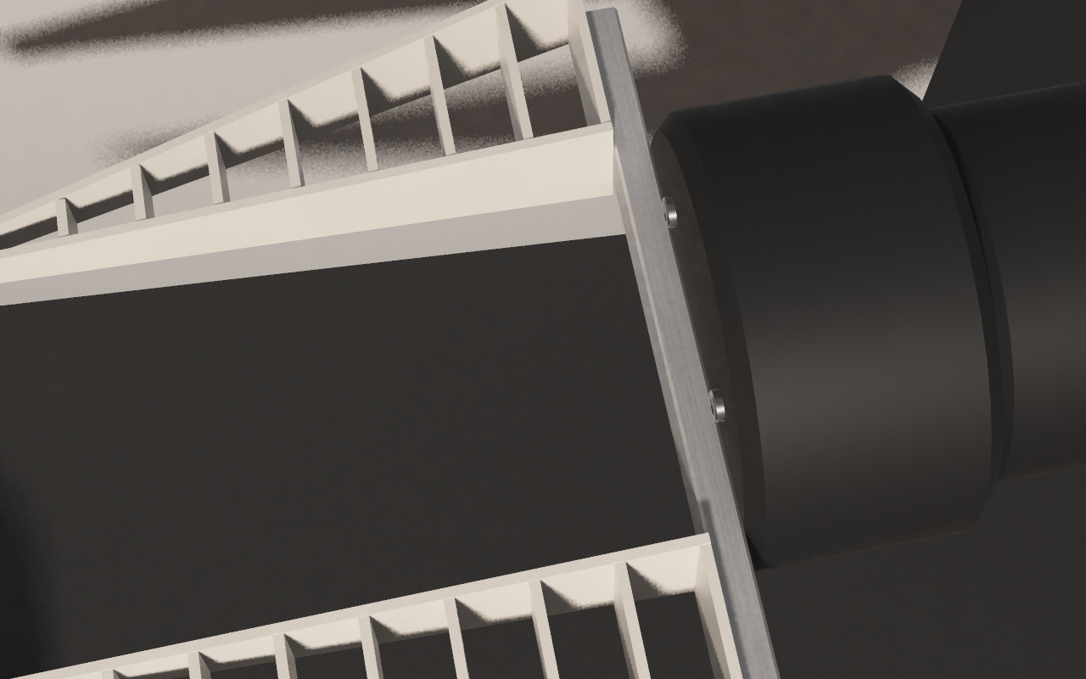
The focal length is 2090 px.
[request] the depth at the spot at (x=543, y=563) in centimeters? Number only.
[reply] 52.9
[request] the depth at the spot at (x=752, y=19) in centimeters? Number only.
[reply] 45.3
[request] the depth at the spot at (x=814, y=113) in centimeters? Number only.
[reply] 31.7
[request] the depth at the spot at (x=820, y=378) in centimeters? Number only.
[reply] 30.0
